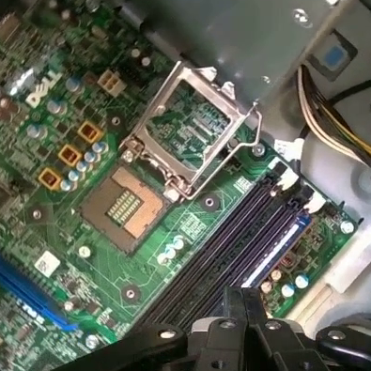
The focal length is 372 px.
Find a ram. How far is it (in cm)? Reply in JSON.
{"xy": [279, 242], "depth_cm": 21.2}
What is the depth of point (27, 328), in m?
0.23
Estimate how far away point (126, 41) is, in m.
0.22
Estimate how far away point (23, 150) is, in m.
0.23
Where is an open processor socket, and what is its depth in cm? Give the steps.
Location: (135, 201)
Edge pixels: (98, 187), (150, 231)
Size in pixels = √((150 − 98)² + (231 − 187)²) = 68 px
Real size ≈ 4.1 cm
Depth = focal length × real size ÷ size in pixels = 372 × 4.1 ÷ 68 = 22.4 cm
